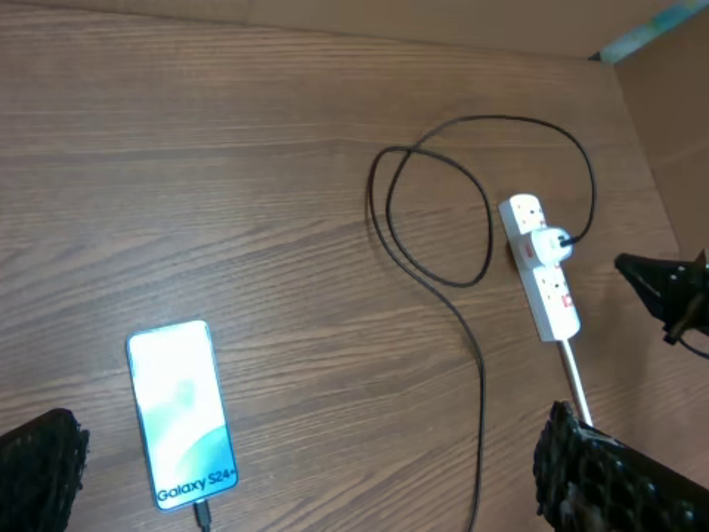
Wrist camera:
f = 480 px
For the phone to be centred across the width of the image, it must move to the right.
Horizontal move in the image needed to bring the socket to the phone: left.
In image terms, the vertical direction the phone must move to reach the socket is up.
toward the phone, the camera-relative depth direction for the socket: closer
